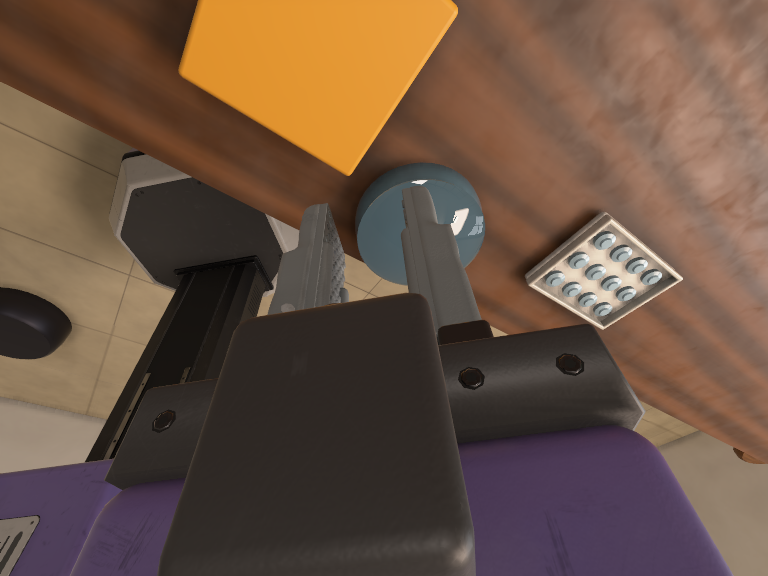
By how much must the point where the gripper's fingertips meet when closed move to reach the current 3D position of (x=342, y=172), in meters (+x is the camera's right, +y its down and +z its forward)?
(-0.027, -0.063, 0.132)

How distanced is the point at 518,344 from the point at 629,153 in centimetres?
33.4

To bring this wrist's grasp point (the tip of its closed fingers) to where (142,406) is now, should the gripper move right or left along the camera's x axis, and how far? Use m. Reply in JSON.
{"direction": "left", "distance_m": 0.045}

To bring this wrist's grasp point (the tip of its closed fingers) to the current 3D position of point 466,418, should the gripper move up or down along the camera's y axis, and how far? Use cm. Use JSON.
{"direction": "down", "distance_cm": 4.9}

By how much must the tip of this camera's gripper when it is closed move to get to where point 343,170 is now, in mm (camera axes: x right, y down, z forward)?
(-26, -64, 130)

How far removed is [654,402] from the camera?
621 millimetres

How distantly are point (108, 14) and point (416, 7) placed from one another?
0.198m

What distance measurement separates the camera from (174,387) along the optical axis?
0.261ft

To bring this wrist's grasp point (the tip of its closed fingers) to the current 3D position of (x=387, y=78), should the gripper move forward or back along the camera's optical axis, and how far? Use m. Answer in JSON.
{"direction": "forward", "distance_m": 0.088}

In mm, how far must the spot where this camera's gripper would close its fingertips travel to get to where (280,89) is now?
152

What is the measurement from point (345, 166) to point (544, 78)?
16.2cm

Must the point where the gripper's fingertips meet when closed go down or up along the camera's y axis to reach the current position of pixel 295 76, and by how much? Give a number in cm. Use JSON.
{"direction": "up", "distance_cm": 11.1}

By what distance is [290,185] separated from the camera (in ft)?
1.066

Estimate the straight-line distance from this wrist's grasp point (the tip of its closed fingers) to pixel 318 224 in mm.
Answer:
27

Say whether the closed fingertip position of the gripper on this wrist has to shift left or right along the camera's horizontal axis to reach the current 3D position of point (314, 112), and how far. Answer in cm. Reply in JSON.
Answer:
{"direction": "left", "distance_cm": 4.3}

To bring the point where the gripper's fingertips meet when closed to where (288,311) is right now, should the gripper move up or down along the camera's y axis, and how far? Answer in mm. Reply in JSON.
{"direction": "down", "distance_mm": 31}

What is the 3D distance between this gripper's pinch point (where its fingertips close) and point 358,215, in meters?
0.182

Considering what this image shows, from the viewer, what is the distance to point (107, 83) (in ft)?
0.870

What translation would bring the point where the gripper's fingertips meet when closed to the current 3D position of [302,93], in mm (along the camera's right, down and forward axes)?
(-49, -103, 92)

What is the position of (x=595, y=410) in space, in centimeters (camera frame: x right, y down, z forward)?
(3.4, 2.0, 6.0)
